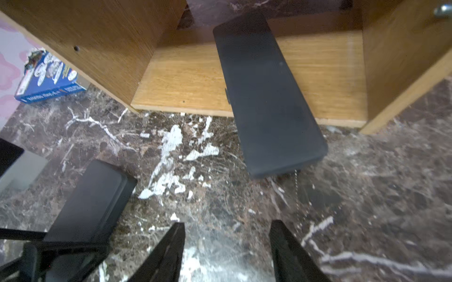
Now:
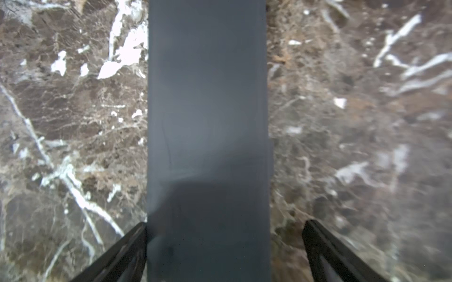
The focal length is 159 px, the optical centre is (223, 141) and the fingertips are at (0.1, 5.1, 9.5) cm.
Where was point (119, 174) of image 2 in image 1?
[129, 268]
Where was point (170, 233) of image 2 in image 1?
out of view
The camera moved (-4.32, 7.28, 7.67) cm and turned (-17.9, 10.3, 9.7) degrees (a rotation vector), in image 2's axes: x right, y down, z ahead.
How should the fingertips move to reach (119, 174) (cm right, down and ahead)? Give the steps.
Same point in image 1: (129, 268)
Lens distortion: small, but non-square pixels can throw off triangulation
Depth by eye ~ 12.0 cm
Right of the camera ~ -7.9 cm
Down from the camera ~ 2.3 cm
From the fingertips = (right, down, depth) - fingertips = (-7.9, 2.3, 12.0) - (0.1, 5.1, 9.5) = (-8.0, -2.8, 2.5) cm
Would the fingertips close on that exact spot? no
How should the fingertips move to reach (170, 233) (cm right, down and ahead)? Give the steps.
Same point in image 1: out of view, so can't triangulate
Depth by eye ~ 10.0 cm
Right of the camera ~ -3.4 cm
Down from the camera ~ 5.4 cm
From the fingertips = (right, down, depth) - fingertips = (-3.4, 5.4, 10.0) - (0.1, 5.1, 9.5) = (-3.5, 0.3, 0.5) cm
Would the fingertips close on that exact spot? maybe
